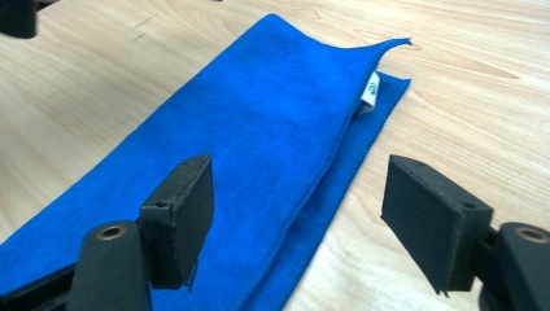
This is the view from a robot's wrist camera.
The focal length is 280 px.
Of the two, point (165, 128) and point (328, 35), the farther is point (328, 35).
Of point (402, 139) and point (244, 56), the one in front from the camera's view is point (402, 139).
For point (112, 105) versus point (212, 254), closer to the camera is point (212, 254).
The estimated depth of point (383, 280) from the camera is 0.144 m.
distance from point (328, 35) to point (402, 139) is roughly 0.128 m
